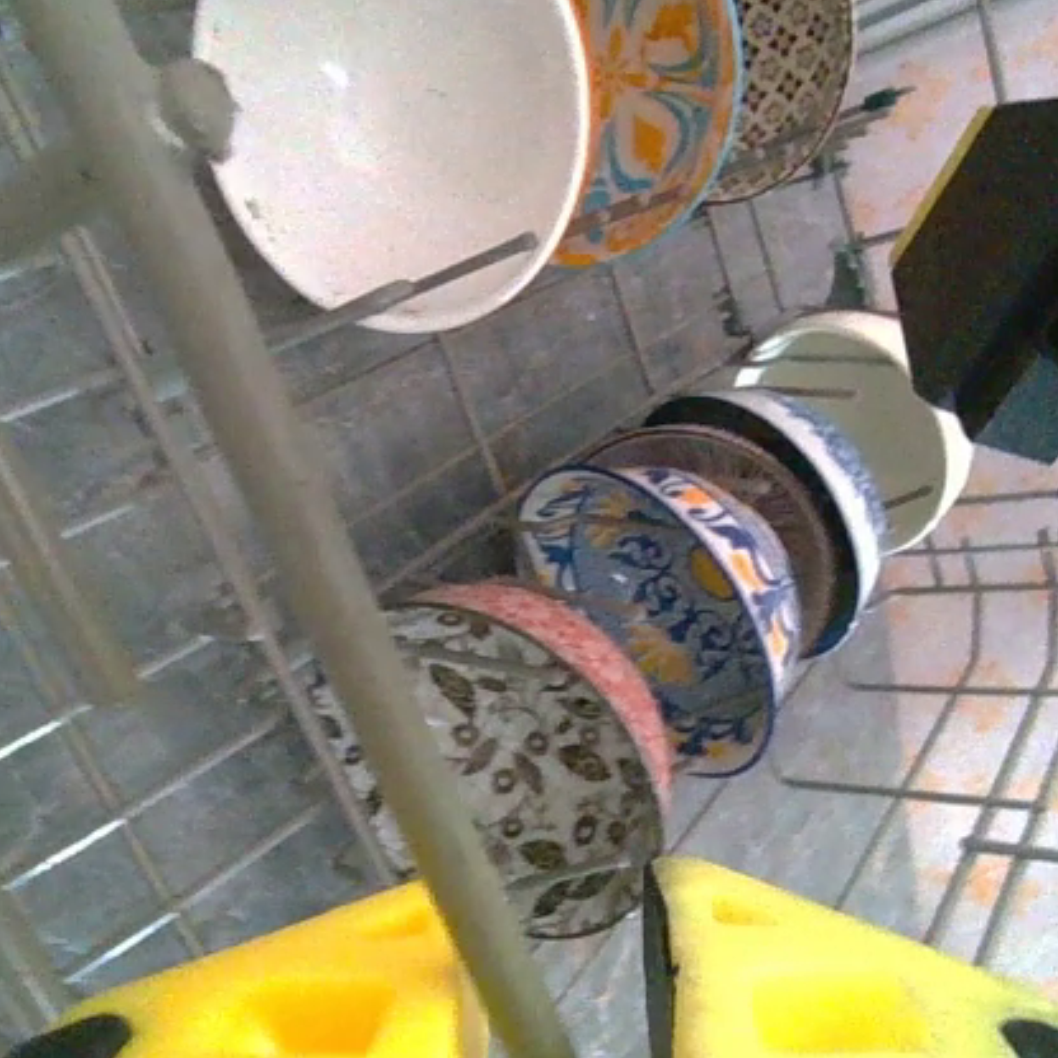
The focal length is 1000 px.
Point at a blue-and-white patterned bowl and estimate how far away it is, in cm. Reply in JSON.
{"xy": [792, 431], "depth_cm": 35.6}
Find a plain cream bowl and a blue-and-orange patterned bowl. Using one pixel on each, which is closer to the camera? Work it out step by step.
Plain cream bowl: at (403, 69), depth ≈ 28.4 cm
Blue-and-orange patterned bowl: at (675, 565), depth ≈ 33.7 cm
Depths: 28.4 < 33.7
Closer: plain cream bowl
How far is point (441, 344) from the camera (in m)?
0.39
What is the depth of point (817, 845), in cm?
59.3
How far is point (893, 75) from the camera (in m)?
0.72
